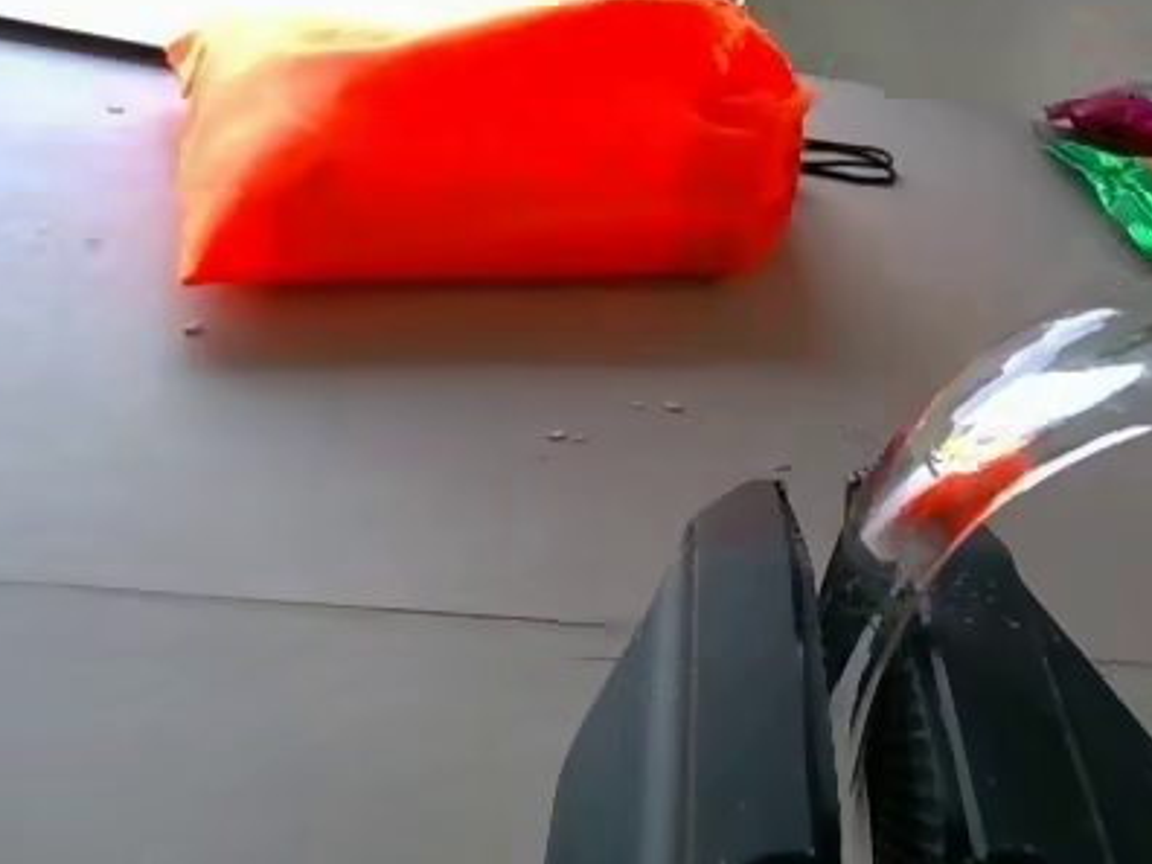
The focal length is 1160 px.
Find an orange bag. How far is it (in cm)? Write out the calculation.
Location: (603, 135)
Edges: (181, 144), (800, 127)
Size in pixels = sqrt((800 - 181)^2 + (144 - 127)^2) = 619 px
Actual size: about 16.4 cm
Depth = focal length * actual size / size in pixels = 1160 * 16.4 / 619 = 30.7 cm
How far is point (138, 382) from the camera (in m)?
0.26
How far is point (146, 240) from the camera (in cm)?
31.2
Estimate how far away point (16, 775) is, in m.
0.17
